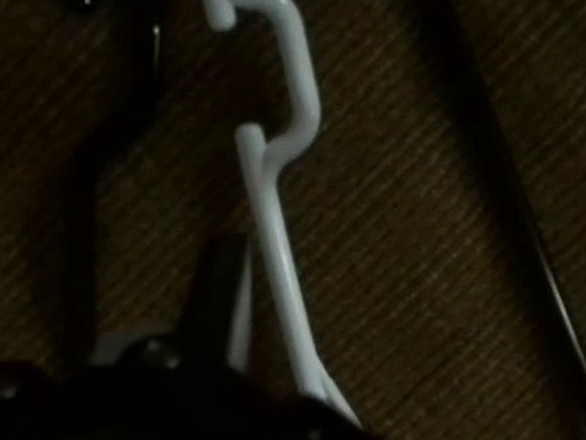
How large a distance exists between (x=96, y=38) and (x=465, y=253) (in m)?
0.103

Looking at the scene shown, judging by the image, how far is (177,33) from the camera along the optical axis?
0.211m

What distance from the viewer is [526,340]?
22.8 centimetres

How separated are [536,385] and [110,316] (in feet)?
0.355

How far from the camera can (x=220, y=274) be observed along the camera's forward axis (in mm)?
140

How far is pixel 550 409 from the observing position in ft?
0.761

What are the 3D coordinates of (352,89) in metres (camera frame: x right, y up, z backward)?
(0.014, 0.031, -0.214)

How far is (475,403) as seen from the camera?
0.756 feet

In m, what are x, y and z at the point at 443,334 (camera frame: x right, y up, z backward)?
(0.038, -0.029, -0.227)

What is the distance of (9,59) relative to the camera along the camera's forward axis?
21.2 cm

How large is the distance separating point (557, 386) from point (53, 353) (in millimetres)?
127

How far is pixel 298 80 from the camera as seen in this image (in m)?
0.204

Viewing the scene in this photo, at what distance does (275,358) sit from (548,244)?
0.240 feet

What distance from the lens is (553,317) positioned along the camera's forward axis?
0.224 m

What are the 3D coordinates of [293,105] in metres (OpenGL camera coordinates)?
(0.000, 0.026, -0.207)

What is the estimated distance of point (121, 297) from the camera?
0.736 feet

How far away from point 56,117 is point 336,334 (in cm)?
8.6

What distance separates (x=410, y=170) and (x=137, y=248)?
0.227 feet

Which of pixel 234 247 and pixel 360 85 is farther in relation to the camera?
pixel 360 85
